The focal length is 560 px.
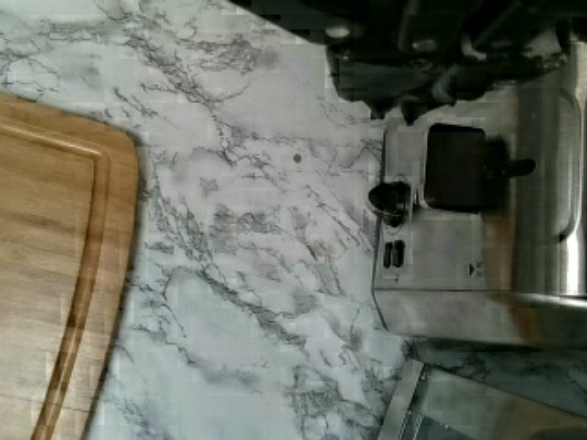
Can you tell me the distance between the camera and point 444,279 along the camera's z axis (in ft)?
0.920

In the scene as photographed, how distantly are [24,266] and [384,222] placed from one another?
8.61 inches

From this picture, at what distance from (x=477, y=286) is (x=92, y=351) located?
0.221m

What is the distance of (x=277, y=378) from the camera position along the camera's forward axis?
1.226 feet

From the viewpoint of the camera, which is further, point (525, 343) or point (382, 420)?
point (382, 420)

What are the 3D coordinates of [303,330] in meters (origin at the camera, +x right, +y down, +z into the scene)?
(0.007, 0.075, 0.381)

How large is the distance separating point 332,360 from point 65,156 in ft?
0.706

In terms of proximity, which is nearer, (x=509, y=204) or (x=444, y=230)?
(x=509, y=204)

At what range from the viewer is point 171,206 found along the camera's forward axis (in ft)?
1.216

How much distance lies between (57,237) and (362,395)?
0.723ft

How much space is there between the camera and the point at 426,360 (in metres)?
0.398

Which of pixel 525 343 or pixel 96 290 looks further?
pixel 96 290

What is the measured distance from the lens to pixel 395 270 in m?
0.339

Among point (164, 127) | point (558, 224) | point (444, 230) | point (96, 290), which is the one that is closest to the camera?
point (558, 224)

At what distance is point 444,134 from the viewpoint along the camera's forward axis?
0.250 meters

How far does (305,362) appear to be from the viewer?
0.379 m

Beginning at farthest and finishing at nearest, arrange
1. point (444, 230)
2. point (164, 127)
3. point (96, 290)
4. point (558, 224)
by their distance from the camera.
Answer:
point (164, 127) → point (96, 290) → point (444, 230) → point (558, 224)

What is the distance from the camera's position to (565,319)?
0.747 feet

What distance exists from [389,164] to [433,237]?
8.4cm

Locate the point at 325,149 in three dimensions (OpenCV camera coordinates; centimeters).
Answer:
(2.3, -5.0, 39.8)

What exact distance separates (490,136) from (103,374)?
0.264 metres

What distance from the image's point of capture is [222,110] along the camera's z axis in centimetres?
38.5

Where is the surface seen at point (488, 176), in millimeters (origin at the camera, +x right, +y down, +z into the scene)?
(88, -19, 256)
